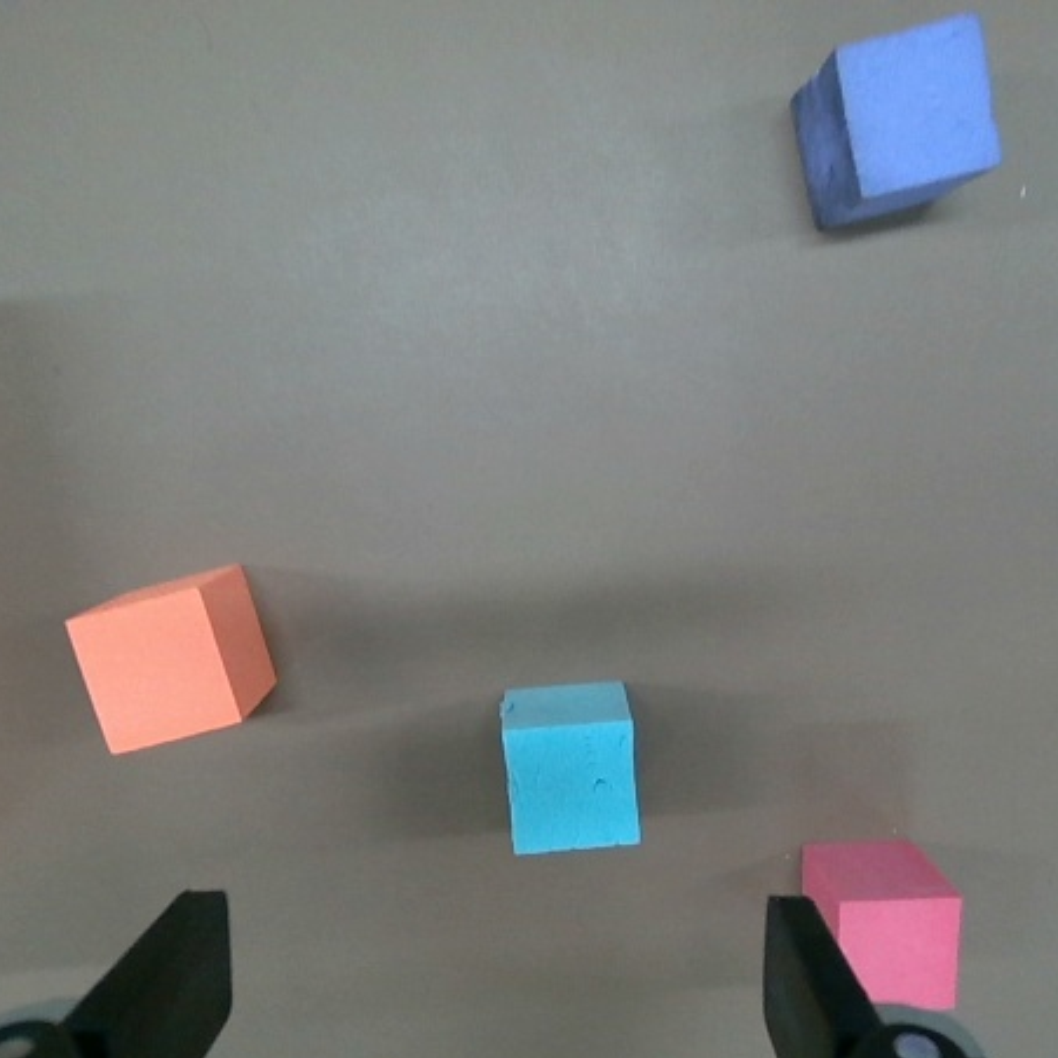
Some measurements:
Measured across, the orange block located at x=170, y=658 comes to 3 in.
Between the purple block located at x=901, y=118 and the red block located at x=880, y=918, the greater distance from the camera belongs to the red block.
